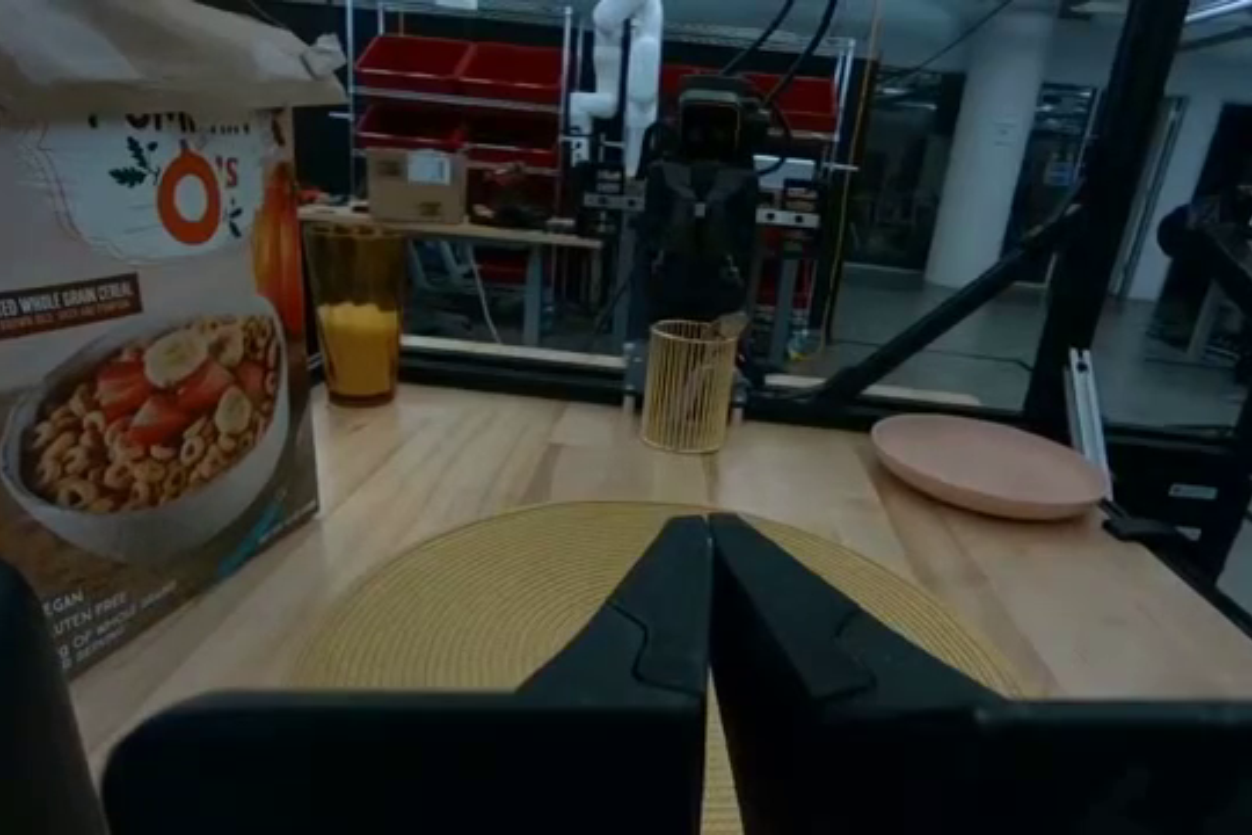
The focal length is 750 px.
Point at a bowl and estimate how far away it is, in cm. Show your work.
Pixel: (147, 534)
Edge pixels: (21, 505), (287, 372)
Size in the image = sqrt((287 - 21)**2 + (505 - 372)**2) = 297 px
Actual size ~ 14.6 cm
Distance from the camera = focal length * actual size / size in the image = 750 * 14.6 / 297 = 36.9 cm
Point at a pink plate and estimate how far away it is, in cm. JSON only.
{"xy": [981, 465], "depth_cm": 70.6}
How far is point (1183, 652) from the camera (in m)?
0.445
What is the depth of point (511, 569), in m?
0.456
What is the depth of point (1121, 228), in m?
0.683
